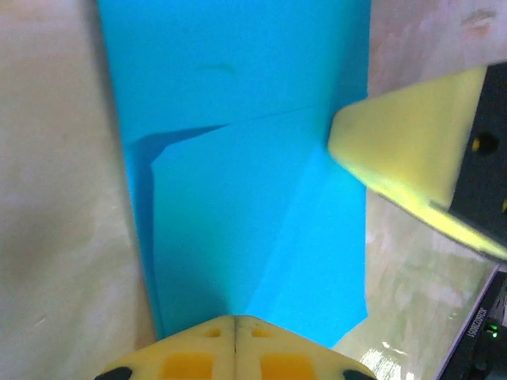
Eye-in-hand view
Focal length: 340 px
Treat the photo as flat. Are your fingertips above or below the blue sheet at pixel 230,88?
Below
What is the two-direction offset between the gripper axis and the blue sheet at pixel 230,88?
Left 0.2 cm, then up 5.8 cm
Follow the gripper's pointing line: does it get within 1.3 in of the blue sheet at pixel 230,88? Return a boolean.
False
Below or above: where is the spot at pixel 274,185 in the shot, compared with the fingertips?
Above
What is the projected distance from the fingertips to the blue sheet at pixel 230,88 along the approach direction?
1.6 cm
